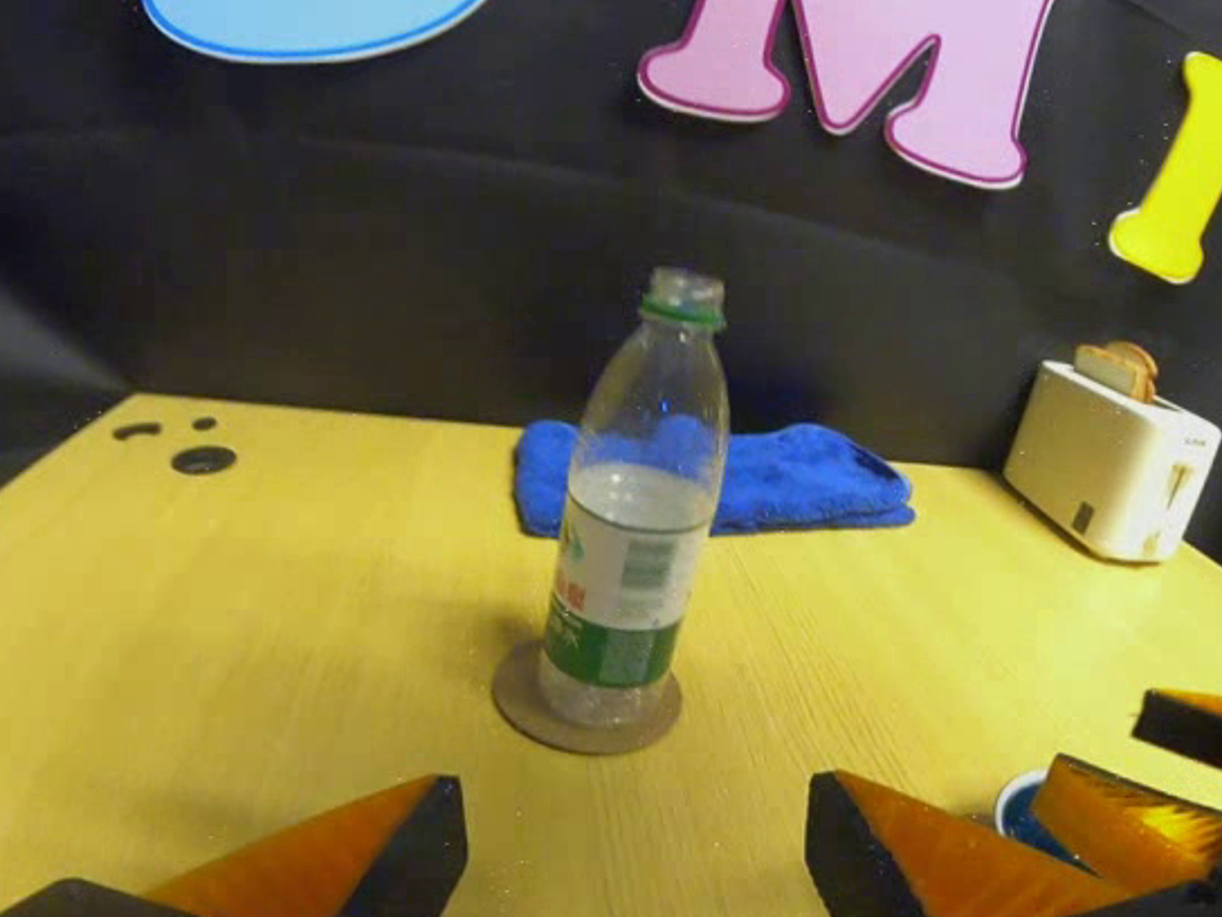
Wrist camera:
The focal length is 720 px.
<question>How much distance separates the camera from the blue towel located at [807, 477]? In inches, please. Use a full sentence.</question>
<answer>The camera sees the blue towel located at [807, 477] at a depth of 23.5 inches.</answer>
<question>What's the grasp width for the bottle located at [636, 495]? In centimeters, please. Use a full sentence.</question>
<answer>The width across the bottle located at [636, 495] works out to 5.9 centimeters.</answer>
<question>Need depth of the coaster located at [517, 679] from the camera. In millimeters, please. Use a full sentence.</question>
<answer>The depth of the coaster located at [517, 679] is 355 millimeters.</answer>
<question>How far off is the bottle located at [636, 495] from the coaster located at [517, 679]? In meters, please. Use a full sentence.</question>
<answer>The coaster located at [517, 679] and the bottle located at [636, 495] sit about 0.152 meters from each other.</answer>
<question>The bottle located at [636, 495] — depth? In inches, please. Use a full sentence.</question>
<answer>Relative to the camera, the bottle located at [636, 495] sits at a depth of 10.8 inches.</answer>
